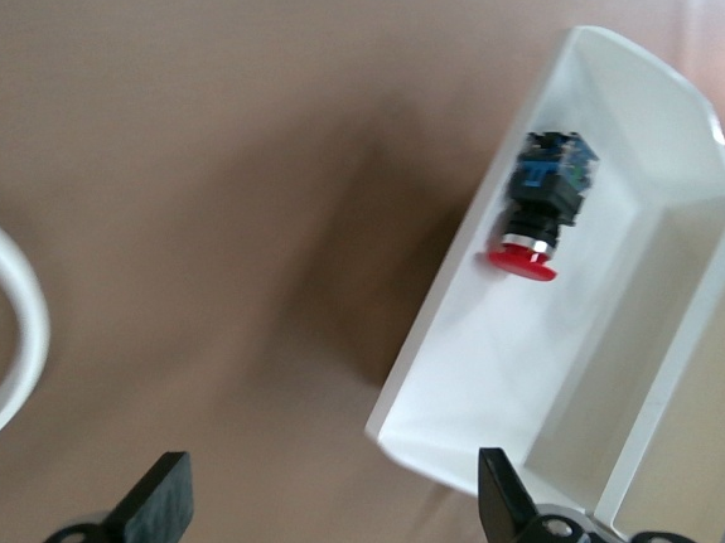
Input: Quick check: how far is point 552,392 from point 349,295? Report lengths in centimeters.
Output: 18.3 cm.
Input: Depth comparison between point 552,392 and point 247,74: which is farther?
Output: Point 552,392.
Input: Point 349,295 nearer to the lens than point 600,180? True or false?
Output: False.
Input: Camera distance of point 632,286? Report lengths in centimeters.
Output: 38.2 cm.
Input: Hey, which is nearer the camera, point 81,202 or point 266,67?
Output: Point 81,202.
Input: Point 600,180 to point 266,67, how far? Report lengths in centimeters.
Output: 25.0 cm.
